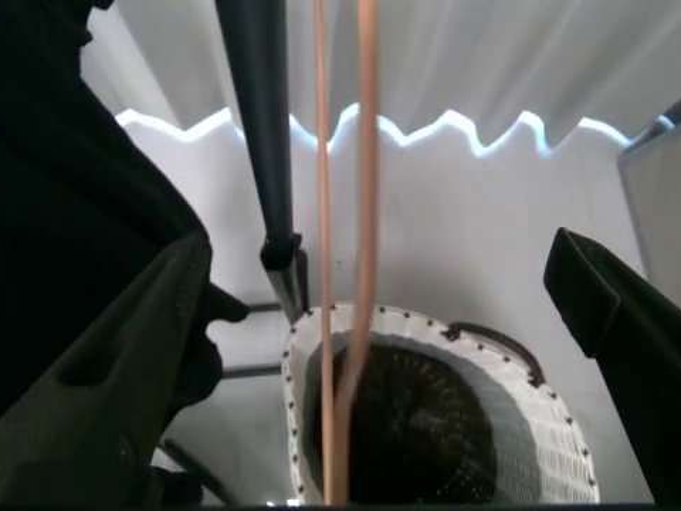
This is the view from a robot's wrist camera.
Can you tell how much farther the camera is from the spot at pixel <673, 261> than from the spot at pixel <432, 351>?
302 millimeters.
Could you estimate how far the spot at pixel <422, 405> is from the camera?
994 millimeters or so.
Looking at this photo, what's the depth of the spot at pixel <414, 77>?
It's 1042 millimeters away.
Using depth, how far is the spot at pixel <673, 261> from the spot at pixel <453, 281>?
Approximately 549 millimeters.
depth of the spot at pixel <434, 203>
Approximately 1180 millimeters.
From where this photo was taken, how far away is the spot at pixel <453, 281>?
1143 millimeters or so.
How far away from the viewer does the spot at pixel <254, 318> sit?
Around 1061 millimeters.
